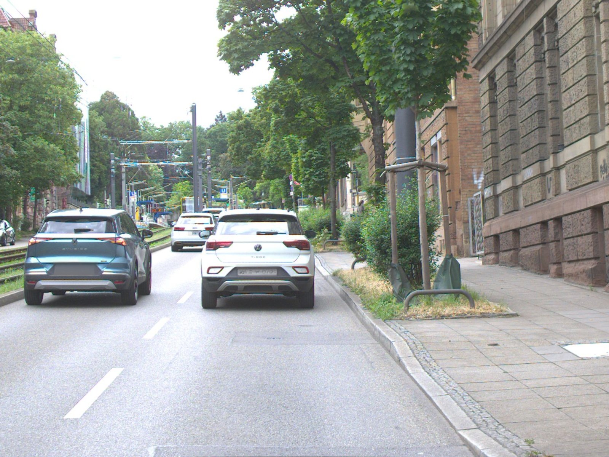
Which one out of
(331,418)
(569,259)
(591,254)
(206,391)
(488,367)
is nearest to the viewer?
(331,418)

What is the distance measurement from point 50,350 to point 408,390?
469 cm

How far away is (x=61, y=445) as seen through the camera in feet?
28.1

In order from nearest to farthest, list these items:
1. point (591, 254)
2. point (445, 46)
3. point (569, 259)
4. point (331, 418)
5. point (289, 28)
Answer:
point (331, 418)
point (445, 46)
point (591, 254)
point (569, 259)
point (289, 28)

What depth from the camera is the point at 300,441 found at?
8803 millimetres

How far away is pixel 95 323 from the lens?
17636 millimetres

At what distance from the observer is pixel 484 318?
1606cm

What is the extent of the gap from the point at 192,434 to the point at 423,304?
8625 mm

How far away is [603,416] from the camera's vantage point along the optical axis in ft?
30.4

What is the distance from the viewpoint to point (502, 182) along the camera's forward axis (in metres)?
29.7

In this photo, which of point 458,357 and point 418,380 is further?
point 458,357

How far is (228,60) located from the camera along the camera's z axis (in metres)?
26.3

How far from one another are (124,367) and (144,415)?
297 cm

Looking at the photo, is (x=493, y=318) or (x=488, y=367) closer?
(x=488, y=367)

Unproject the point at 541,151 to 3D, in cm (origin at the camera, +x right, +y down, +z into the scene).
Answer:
(455, -148, 2513)

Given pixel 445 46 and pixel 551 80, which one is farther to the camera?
pixel 551 80

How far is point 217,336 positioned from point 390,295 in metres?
4.18

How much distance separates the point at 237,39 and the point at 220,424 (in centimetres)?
1805

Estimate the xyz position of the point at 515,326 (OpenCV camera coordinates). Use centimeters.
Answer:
(242, 113, 1503)

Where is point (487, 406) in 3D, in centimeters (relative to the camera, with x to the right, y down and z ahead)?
(140, 135, 997)

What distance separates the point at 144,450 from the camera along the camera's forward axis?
8.36 m

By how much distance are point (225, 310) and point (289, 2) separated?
1023 centimetres

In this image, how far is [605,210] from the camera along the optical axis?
20.2 metres
